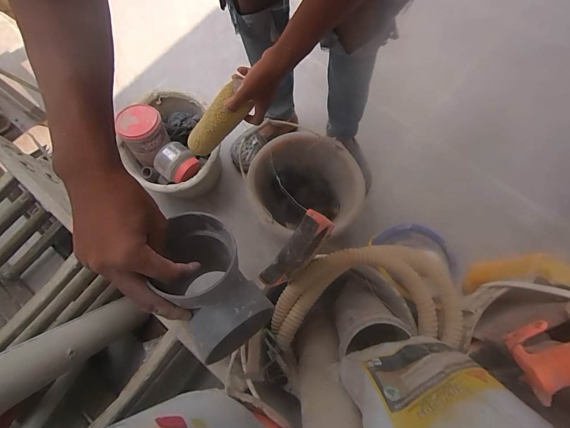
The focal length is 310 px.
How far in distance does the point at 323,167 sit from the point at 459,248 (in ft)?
1.61

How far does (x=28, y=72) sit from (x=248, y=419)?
134.0 cm

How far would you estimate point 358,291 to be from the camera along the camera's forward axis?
0.57 meters

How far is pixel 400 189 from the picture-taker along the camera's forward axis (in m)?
0.99

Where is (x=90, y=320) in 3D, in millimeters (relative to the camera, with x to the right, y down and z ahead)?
(-405, 221, 637)

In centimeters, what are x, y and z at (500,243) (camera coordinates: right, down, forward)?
(63.2, 8.6, 90.0)

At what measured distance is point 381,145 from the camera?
100.5 centimetres

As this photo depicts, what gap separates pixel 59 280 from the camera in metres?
0.63

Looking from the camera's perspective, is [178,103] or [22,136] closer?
[178,103]

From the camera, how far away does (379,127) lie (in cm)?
101.7

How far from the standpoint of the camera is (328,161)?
31.67 inches

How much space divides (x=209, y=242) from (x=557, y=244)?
3.197ft

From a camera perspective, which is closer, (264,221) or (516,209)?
(264,221)

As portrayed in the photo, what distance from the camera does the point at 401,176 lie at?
0.99 m

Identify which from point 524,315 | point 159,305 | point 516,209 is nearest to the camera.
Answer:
point 159,305

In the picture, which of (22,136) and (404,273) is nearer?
(404,273)

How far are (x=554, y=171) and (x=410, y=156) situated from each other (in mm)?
436

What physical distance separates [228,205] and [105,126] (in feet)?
2.10

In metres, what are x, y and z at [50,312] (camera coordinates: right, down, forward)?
(-0.509, 0.214, 0.664)

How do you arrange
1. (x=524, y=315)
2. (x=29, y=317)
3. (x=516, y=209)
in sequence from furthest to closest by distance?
(x=516, y=209), (x=29, y=317), (x=524, y=315)

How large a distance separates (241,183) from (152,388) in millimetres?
578

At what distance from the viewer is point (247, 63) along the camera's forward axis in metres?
1.20

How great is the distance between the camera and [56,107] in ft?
0.89
